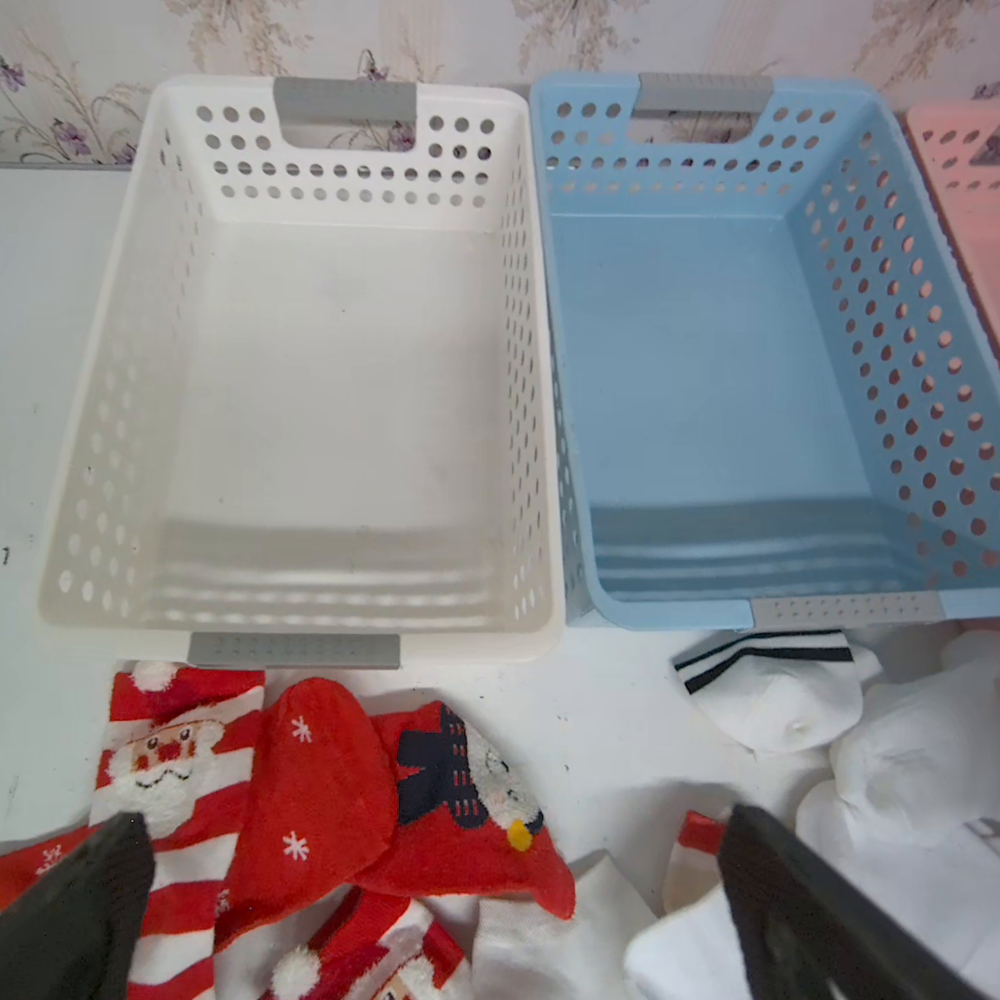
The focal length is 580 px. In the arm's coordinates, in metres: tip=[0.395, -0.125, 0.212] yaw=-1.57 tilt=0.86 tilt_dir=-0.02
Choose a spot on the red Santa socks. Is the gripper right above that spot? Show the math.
Red Santa socks: at (311, 790)
Going straight down, the gripper lands at: (428, 796)
Offset right in the image ≈ -0.051 m
Offset up in the image ≈ 0.002 m
Image right, in the arm's axes = (cos(yaw), sin(yaw)) = (cos(-1.57), sin(-1.57)) = (0.001, -1.000)
Image up, in the arm's axes = (-sin(yaw), cos(yaw)) = (1.000, 0.001)
Move = offset right × image right + offset up × image up = -0.051 × (0.001, -1.000) + 0.002 × (1.000, 0.001) = (0.002, 0.051) m
Goal = tip + move = (0.395, -0.125) + (0.002, 0.051) = (0.397, -0.074) m
Distance to move = √(0.002² + 0.051²) = 0.051 m
Lined up (within 0.02 m)? 0.051 ≥ 0.02, so no
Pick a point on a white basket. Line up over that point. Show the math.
White basket: at (85, 449)
Going straight down, the gripper lands at: (428, 796)
Offset right in the image ≈ -0.149 m
Offset up in the image ≈ 0.130 m
Image right, in the arm's axes = (cos(yaw), sin(yaw)) = (cos(-1.57), sin(-1.57)) = (0.001, -1.000)
Image up, in the arm's axes = (-sin(yaw), cos(yaw)) = (1.000, 0.001)
Move = offset right × image right + offset up × image up = -0.149 × (0.001, -1.000) + 0.130 × (1.000, 0.001) = (0.130, 0.149) m
Goal = tip + move = (0.395, -0.125) + (0.130, 0.149) = (0.525, 0.024) m
Distance to move = √(0.130² + 0.149²) = 0.198 m
Lined up before the move (within 0.02 m)? 0.198 ≥ 0.02, so no
